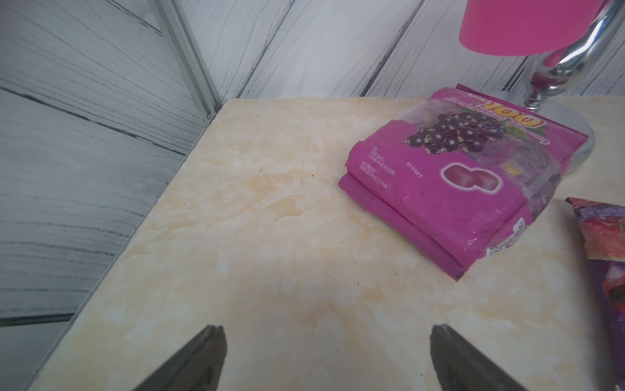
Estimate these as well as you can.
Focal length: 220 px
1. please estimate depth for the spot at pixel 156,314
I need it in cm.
About 16.7 centimeters
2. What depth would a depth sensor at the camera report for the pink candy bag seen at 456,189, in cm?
About 15.5 centimeters
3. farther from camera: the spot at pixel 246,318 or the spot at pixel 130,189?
The spot at pixel 130,189
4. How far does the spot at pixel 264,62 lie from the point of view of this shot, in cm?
About 35.7 centimeters
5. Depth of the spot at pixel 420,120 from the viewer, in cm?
About 20.2 centimeters
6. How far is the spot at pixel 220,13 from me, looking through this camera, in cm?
About 31.5 centimeters
